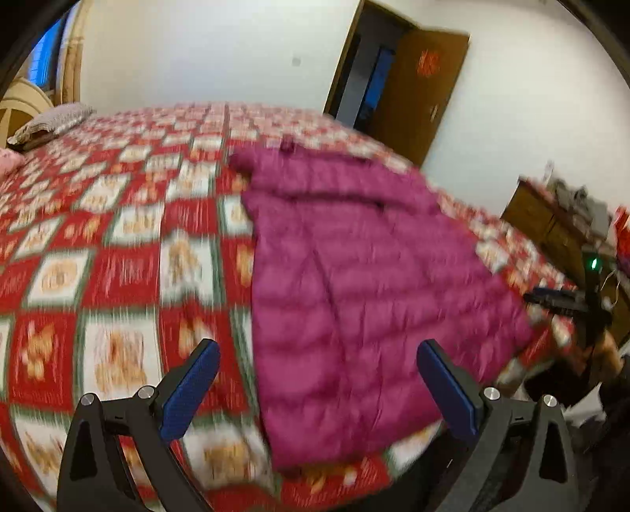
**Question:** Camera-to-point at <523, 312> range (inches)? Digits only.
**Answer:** 12.6

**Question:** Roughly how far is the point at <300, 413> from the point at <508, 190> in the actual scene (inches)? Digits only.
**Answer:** 86.9

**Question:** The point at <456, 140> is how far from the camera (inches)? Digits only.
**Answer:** 72.2

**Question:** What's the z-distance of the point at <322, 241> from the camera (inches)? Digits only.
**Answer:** 11.2

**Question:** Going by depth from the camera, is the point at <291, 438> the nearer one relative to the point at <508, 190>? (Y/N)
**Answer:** Y

